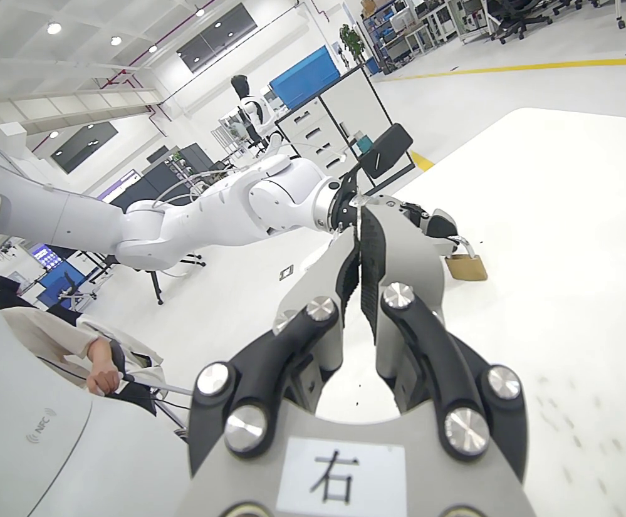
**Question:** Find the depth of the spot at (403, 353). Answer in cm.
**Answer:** approximately 8.3 cm

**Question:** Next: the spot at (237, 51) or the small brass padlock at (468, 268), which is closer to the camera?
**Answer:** the small brass padlock at (468, 268)

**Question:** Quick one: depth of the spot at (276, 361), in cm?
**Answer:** approximately 7.8 cm

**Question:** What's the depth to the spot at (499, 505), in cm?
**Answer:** approximately 4.9 cm

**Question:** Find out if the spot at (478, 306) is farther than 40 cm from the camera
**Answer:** no

